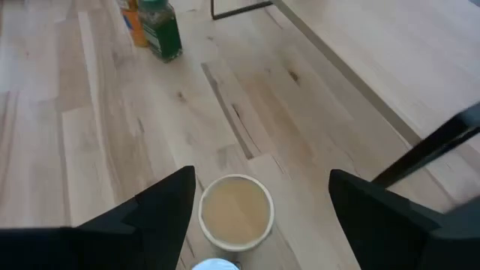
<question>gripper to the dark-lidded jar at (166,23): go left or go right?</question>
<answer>Left.</answer>
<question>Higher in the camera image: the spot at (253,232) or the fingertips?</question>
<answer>The fingertips.</answer>
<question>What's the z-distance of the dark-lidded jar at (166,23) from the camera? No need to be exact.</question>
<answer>Around 361 millimetres.</answer>
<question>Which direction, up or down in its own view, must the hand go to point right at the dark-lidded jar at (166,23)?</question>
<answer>Up.</answer>
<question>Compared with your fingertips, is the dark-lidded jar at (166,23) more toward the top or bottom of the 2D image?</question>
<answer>Top.</answer>
